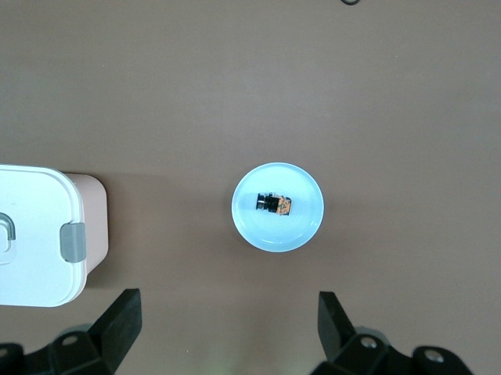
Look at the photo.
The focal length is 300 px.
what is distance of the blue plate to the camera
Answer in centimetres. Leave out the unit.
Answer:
63
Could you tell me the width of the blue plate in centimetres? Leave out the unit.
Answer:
19
